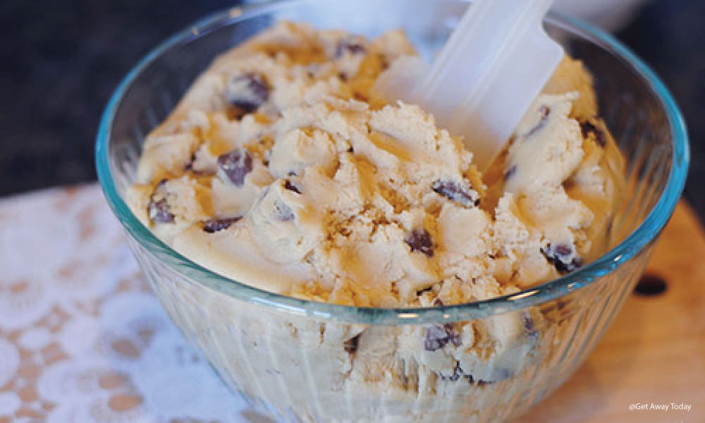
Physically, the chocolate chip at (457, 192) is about 1.6 centimetres in length.
